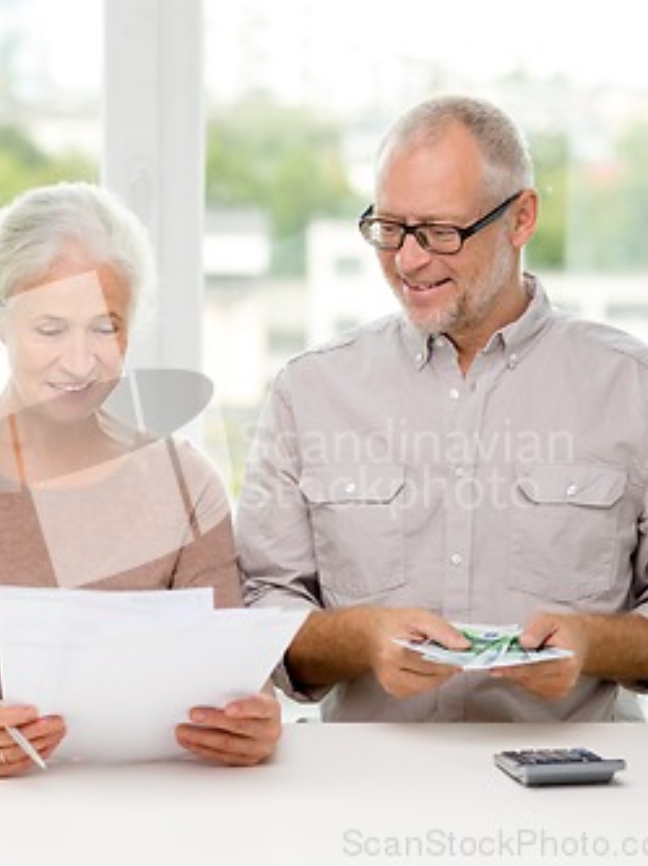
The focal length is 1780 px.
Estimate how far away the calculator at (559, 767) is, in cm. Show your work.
Edges: (498, 769), (626, 766)
Real size ≈ 12.9 cm
Size in the image = sqrt((626 - 498)^2 + (769 - 766)^2) = 128 px
Distance from the camera = focal length * real size / size in the image = 1780 * 12.9 / 128 = 179.4 cm
